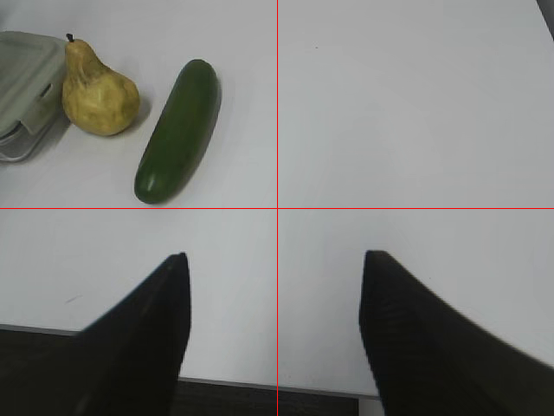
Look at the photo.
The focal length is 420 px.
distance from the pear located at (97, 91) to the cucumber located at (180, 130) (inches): 3.4
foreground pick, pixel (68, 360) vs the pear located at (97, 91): pixel (68, 360)
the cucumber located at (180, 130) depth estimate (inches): 16.3
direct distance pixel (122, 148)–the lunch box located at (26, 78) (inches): 4.2
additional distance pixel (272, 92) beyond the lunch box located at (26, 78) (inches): 3.3
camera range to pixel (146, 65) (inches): 20.5
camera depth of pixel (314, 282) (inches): 14.4
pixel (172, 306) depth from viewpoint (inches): 4.0
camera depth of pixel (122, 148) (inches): 17.7
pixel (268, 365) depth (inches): 12.9
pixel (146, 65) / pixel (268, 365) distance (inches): 14.9
